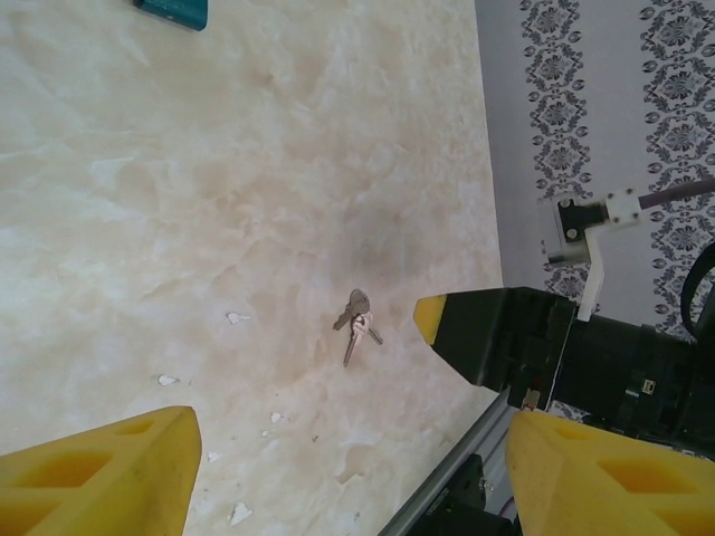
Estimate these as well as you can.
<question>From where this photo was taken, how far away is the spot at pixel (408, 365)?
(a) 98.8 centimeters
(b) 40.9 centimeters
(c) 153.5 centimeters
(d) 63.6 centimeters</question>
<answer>b</answer>
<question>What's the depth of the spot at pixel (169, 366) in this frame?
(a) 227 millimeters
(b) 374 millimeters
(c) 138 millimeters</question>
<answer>a</answer>
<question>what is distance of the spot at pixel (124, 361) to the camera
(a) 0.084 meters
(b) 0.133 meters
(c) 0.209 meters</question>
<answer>c</answer>
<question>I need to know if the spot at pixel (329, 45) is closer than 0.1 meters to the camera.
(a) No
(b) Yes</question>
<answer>a</answer>
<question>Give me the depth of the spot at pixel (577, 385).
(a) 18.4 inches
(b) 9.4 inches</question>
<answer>b</answer>
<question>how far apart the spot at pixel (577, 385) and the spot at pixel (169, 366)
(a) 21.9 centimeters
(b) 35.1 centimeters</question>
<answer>a</answer>
